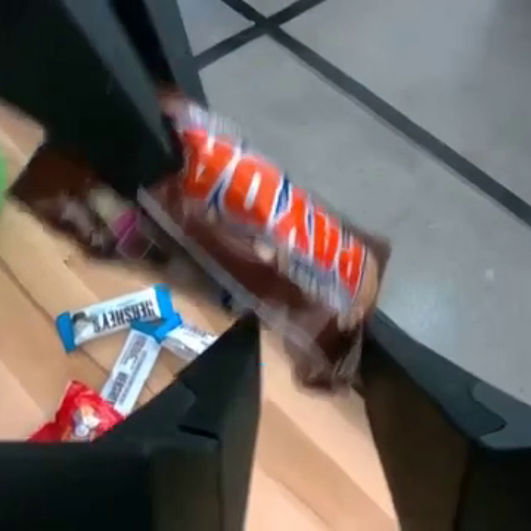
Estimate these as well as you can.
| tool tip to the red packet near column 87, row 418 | 0.302 meters |
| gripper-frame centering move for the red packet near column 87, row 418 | left: 0.150 meters / down: 0.175 meters |
